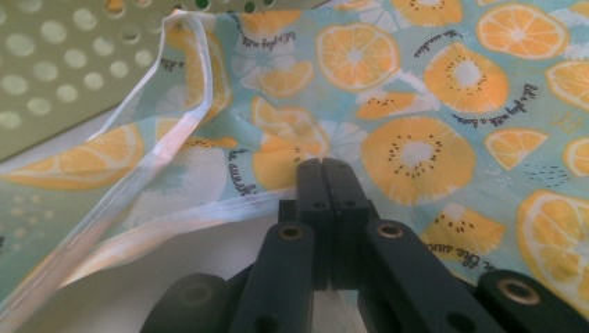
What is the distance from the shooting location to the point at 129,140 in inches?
4.81

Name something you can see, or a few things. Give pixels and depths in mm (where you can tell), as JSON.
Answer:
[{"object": "pinched hem", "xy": [288, 194]}, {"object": "pale strap", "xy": [161, 147], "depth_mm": 119}]

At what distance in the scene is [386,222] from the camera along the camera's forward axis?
75mm

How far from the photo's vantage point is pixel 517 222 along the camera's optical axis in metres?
0.09

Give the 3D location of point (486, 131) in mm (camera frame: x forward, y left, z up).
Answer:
(128, -83, 15)

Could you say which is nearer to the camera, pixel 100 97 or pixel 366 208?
pixel 366 208

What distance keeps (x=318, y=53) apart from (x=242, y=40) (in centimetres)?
4.3

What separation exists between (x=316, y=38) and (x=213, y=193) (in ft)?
0.35

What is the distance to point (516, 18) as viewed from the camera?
0.17 m

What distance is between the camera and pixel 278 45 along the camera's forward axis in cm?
16.8

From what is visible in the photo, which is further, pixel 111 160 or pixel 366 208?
pixel 111 160

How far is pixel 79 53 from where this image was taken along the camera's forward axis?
151mm

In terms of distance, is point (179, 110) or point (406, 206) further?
point (179, 110)

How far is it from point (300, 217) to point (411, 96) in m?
0.11

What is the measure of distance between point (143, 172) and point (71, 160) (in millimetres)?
29

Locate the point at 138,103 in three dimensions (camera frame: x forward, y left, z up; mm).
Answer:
(142, 73, 30)

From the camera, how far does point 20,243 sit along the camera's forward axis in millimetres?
98

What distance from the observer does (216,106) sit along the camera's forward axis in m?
0.15
